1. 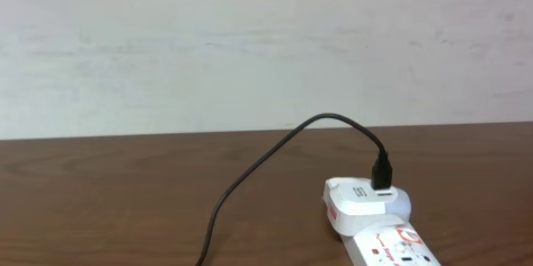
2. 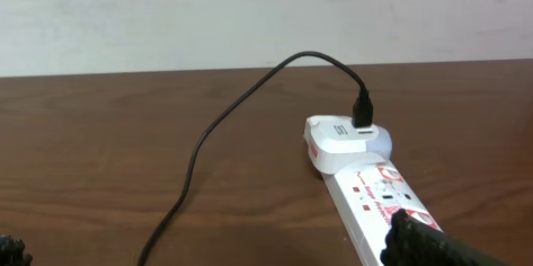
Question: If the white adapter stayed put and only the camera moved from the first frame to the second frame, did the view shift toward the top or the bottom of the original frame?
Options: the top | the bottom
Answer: the bottom

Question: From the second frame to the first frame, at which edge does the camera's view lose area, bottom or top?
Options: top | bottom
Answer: bottom

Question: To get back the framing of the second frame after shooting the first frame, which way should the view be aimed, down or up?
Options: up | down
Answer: down

